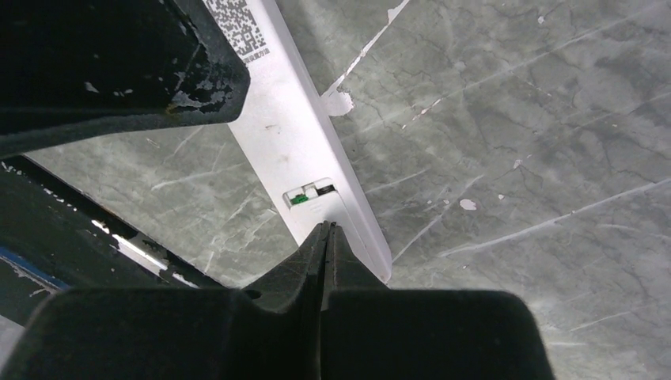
Q1. Roughly how far is the spot at pixel (531, 100) from the spot at pixel (388, 245) in the actual scene?
(A) 13.4 centimeters
(B) 9.4 centimeters
A1. B

Q2. what depth is the spot at pixel (388, 245) at
(A) 18.0 centimeters
(B) 37.5 centimeters
A2. A

Q3. How far into the scene is the spot at pixel (608, 323), counting from the camera?
(A) 11.7 centimeters
(B) 19.1 centimeters
A3. B

Q4. How far does the camera sit from the spot at pixel (531, 100)?
(A) 6.8 centimeters
(B) 3.3 centimeters
(C) 14.2 centimeters
(D) 29.4 centimeters
A4. C

Q5. Which has the larger depth value, the spot at pixel (55, 188) or the spot at pixel (418, 119)?
(A) the spot at pixel (55, 188)
(B) the spot at pixel (418, 119)
A5. A

Q6. What is the Euclidean distance between the spot at pixel (437, 112) and the spot at pixel (608, 323)?
(A) 16.0 centimeters
(B) 10.9 centimeters
(C) 23.4 centimeters
A6. A

Q7. In this picture, how far from the camera is the spot at pixel (437, 112)?
(A) 14.7 centimeters
(B) 9.9 centimeters
A7. A

